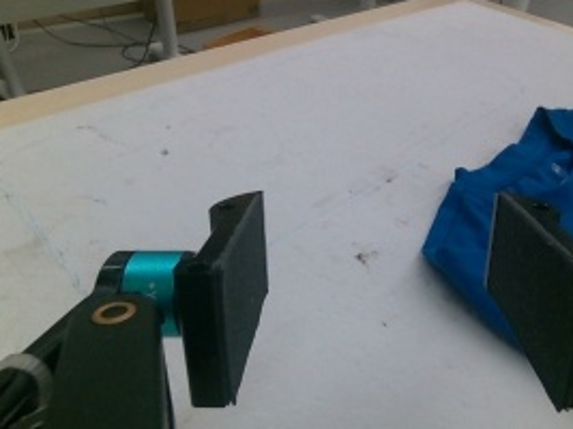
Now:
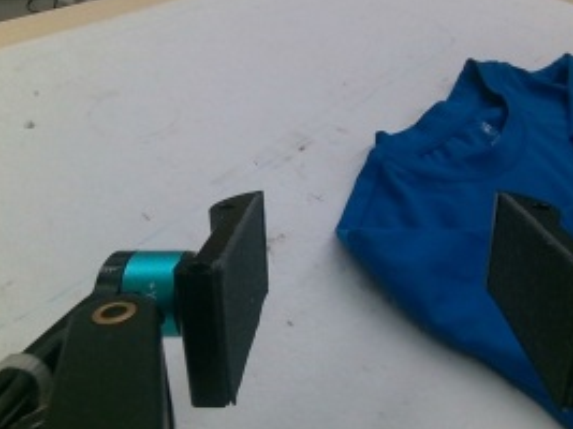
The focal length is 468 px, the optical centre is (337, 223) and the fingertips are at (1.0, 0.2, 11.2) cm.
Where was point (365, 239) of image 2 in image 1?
[452, 258]
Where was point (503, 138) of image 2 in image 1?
[572, 178]
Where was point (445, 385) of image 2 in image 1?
[520, 387]
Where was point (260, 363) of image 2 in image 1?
[348, 361]
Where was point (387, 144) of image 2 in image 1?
[465, 179]
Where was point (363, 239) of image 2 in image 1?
[450, 258]
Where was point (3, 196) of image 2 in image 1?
[149, 207]
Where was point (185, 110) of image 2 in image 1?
[288, 144]
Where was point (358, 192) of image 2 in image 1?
[440, 218]
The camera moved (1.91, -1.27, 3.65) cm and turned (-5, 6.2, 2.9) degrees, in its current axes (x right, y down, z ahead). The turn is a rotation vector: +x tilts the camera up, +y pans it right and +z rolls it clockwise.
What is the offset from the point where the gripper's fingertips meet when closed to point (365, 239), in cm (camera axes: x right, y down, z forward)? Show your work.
Same point in image 1: (452, 258)
Lens distortion: small
Corrected for the turn = (452, 258) rotated by (5, -6.2, -2.9) degrees = (400, 212)
Disparity in x = 400 - 365 = 35 px
Pixels from centre = 400 - 337 = 63 px
Depth = (focal length * move right - pixels from centre * move ahead) / disparity = (468 * 1.91 - 63 * 3.65) / 35 = (893.88 - 229.95) / 35 = 663.93 / 35 = 19.0 cm
Right of the camera = (x - centre x) * depth / focal length = (365 - 337) * 19.0 / 468 = 1.1 cm
Down from the camera = (y - centre y) * depth / focal length = (239 - 223) * 19.0 / 468 = 0.6 cm
Offset = (right, down, depth) - fingertips = (1.1, 0.6, 19.0) - (1.0, 0.2, 11.2) = (0.1, 0.4, 7.8) cm
Would closing now pinch that exact spot? no
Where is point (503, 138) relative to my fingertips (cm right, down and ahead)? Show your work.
Same point in image 1: (572, 178)
Lens distortion: small
Corrected for the turn = (572, 178) rotated by (5, -6.2, -2.9) degrees = (511, 129)
Disparity in y = 129 - 138 = -9 px, too small to triangulate
Depth by eye ~ 29.1 cm
Right of the camera = (x - centre x) * depth / focal length = (503 - 337) * 29.1 / 468 = 10.3 cm
Down from the camera = (y - centre y) * depth / focal length = (138 - 223) * 29.1 / 468 = -5.3 cm
Offset = (right, down, depth) - fingertips = (10.3, -5.3, 29.1) - (1.0, 0.2, 11.2) = (9.3, -5.5, 17.9) cm
Would closing now pinch that exact spot? no
